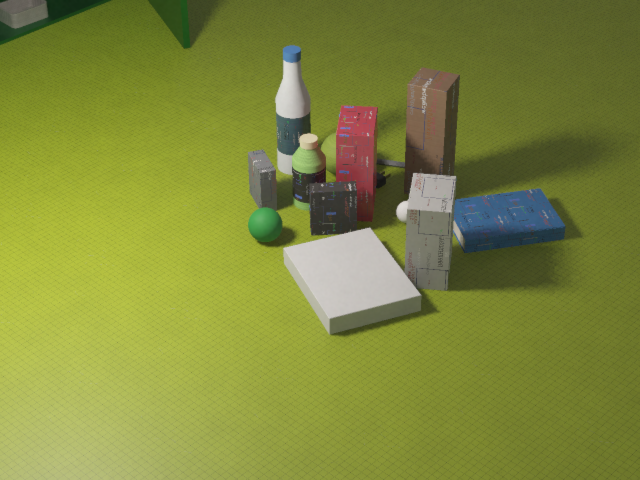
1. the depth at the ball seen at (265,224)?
6.9ft
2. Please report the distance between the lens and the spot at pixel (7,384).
6.1ft
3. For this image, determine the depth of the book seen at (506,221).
7.0ft
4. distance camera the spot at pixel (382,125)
8.0ft
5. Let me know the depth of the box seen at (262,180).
7.1ft
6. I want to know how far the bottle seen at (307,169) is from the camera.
7.1ft
